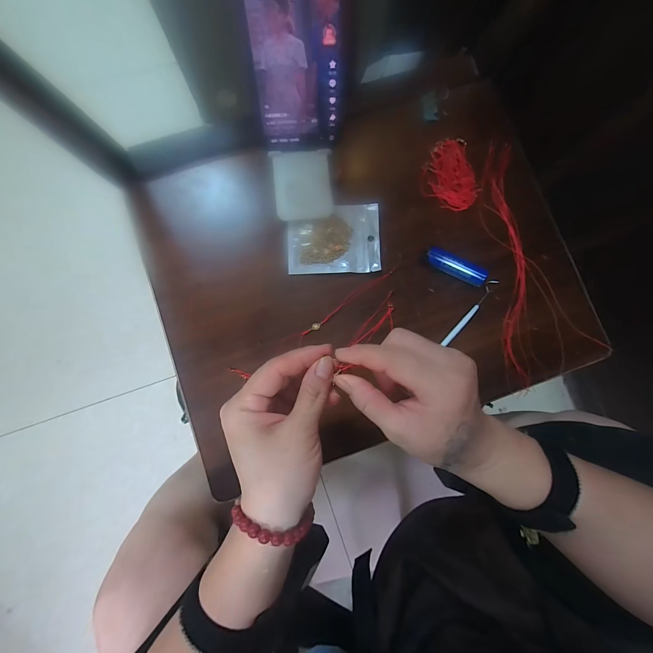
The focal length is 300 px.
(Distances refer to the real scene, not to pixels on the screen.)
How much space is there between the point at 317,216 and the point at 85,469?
82.1 centimetres

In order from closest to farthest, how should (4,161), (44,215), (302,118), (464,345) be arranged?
(302,118) → (464,345) → (4,161) → (44,215)

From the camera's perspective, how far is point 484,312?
354 millimetres

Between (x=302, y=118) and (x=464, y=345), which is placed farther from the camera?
(x=464, y=345)

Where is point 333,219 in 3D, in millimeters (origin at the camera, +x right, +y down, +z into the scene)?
(8, -128, 361)

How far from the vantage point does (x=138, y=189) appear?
13.27 inches

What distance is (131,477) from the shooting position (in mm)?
733

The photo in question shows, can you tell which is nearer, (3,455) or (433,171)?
(433,171)

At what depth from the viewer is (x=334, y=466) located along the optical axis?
2.436 feet

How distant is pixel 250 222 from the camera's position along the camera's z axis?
37.2 centimetres

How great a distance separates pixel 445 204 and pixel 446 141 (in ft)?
0.26

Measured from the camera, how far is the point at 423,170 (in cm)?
37.5

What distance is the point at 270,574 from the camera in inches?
7.89

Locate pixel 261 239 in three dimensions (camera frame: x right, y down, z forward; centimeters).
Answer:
(-8.0, -10.6, 37.1)

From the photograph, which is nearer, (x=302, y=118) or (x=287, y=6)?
(x=287, y=6)

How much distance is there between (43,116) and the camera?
0.807ft

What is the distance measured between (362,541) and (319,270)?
675 millimetres

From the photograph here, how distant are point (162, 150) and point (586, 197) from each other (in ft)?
2.56

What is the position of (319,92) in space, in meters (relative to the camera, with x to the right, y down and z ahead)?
(-0.007, -0.214, 0.277)

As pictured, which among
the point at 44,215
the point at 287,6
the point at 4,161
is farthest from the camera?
the point at 44,215

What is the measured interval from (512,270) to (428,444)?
266mm

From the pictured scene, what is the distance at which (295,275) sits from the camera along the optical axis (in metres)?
0.36

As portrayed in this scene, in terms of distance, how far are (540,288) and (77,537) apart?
104.9 centimetres
